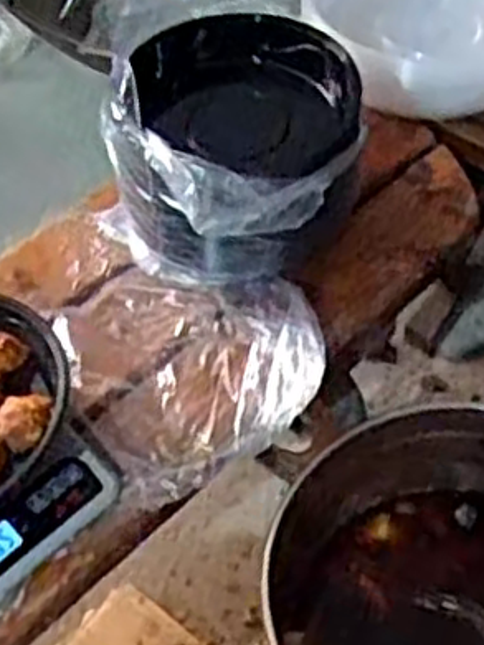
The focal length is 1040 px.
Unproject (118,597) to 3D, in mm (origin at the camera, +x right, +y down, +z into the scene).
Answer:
(-137, 304, 1172)

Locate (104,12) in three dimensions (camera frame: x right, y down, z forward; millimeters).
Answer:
(-187, -423, 1395)

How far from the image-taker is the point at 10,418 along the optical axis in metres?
0.756

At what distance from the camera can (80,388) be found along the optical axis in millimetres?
836

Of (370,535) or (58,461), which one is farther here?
(370,535)

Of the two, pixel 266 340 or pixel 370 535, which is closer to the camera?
pixel 266 340

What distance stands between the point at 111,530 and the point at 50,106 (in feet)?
3.530

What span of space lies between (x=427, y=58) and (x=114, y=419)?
0.493 m

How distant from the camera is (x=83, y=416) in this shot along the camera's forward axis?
82.2cm

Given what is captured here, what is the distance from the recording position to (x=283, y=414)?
2.685ft

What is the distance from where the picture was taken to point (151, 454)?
80.7 cm

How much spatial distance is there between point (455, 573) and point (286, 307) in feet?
0.957

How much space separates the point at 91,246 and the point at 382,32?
14.78 inches

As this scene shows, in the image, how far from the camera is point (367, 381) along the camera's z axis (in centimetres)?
131.6

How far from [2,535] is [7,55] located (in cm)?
114.9

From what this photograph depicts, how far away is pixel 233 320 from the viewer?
87.6 cm

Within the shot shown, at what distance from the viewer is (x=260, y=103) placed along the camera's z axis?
0.906 meters

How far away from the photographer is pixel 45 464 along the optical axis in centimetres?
78.7

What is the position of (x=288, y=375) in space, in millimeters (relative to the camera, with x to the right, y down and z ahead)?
(37, 42, 839)
